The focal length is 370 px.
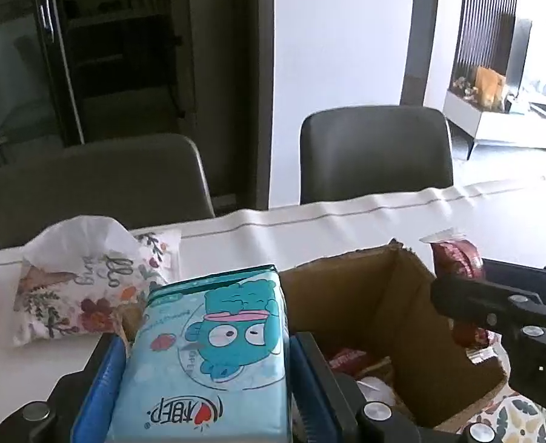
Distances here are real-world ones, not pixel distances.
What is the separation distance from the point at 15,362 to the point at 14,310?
0.065m

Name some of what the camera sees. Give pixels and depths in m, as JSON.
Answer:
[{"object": "blue tissue pack", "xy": [210, 368], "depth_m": 0.097}]

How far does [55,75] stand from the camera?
108.7 cm

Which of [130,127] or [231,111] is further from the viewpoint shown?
[130,127]

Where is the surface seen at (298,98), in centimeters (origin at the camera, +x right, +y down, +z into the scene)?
(10.8, -46.9, 137.3)

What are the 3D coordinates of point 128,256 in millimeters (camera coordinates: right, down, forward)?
(-157, 37, 383)

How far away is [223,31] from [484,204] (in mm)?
1155

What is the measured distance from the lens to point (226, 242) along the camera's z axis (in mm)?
510

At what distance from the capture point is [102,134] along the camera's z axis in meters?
2.222

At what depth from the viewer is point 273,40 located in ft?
3.950

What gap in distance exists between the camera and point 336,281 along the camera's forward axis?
28.9 cm

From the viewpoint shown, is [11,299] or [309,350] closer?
[309,350]

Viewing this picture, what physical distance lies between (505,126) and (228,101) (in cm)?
209.0

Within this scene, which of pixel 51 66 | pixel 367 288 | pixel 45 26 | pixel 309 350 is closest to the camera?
pixel 309 350

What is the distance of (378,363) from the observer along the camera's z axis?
0.334 metres

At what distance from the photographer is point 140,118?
2.389m

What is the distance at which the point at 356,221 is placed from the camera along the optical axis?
56.7 centimetres

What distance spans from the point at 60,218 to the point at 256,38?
1.006 m
